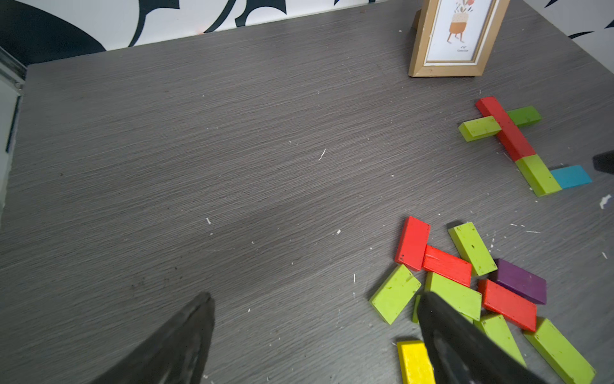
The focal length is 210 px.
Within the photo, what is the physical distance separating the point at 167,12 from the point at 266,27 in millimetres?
194

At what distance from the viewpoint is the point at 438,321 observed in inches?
3.25

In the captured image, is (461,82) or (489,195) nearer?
(489,195)

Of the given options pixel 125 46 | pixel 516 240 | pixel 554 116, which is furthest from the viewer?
pixel 125 46

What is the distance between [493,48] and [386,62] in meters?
0.258

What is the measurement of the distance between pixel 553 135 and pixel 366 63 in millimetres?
357

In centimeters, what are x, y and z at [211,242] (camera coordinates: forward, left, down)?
(27.8, 13.1, 7.1)

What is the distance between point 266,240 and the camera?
0.282m

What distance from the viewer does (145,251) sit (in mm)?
270

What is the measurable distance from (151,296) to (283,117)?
29.3 cm

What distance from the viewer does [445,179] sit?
1.091 ft

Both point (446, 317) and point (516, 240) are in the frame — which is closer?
point (446, 317)

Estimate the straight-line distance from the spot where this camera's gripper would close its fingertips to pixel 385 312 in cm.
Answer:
18.9

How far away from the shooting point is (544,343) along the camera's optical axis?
0.237 meters

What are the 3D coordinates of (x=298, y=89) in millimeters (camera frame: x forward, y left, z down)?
(396, 26, -165)

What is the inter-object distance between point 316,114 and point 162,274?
308mm

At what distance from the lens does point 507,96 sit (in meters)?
0.414

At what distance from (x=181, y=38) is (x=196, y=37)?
0.099 feet

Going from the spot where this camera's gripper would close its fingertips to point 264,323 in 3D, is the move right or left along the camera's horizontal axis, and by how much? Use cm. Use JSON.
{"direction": "left", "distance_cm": 5.6}

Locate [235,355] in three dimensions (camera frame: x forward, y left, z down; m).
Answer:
(0.232, 0.084, 0.173)

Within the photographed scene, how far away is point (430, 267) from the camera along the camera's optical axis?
263 mm

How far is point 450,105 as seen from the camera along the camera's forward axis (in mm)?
397

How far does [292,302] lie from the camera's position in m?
0.255

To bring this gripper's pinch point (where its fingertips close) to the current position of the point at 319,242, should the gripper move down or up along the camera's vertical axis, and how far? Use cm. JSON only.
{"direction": "down", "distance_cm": 2.1}

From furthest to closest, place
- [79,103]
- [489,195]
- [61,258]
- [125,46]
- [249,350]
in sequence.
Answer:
[125,46] → [79,103] → [489,195] → [61,258] → [249,350]

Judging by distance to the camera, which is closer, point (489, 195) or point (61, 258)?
point (61, 258)

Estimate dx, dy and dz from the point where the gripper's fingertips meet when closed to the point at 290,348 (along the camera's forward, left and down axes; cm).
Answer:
(14.1, 2.4, 11.9)
